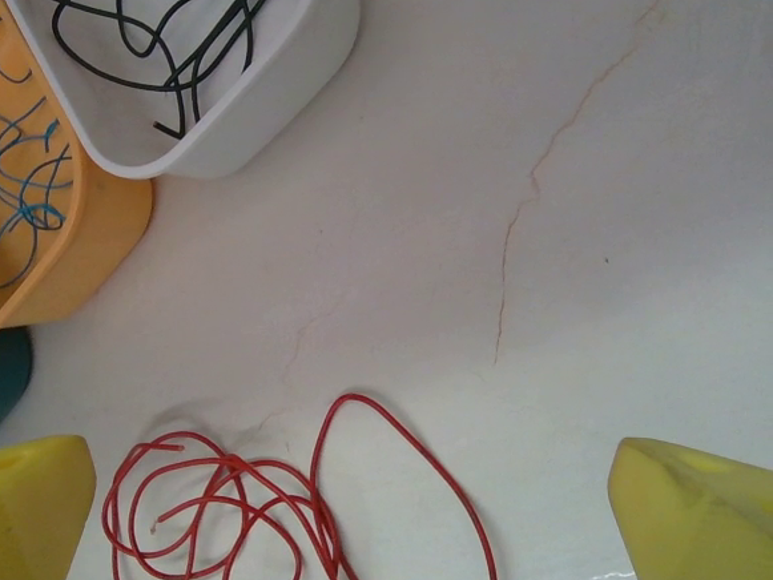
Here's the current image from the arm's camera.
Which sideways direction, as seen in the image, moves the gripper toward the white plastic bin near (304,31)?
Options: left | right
left

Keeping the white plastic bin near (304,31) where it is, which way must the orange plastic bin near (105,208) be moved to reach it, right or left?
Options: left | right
right

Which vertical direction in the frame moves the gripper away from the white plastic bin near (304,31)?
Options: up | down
down

